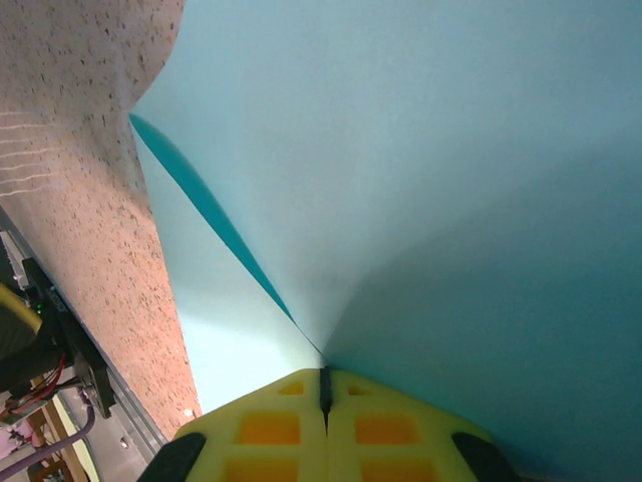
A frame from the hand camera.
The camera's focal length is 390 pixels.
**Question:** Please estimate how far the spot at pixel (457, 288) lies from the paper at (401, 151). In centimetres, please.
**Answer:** 2.3 centimetres.

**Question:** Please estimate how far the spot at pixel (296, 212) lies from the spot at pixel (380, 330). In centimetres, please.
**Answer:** 2.9 centimetres.

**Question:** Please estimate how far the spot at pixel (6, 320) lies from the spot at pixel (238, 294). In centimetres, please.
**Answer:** 5.9 centimetres.

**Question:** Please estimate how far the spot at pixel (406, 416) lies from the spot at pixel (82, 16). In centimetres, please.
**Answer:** 15.8 centimetres.

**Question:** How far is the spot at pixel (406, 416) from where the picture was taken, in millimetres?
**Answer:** 69 millimetres.

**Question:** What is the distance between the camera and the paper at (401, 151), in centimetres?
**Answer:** 6.0 centimetres.

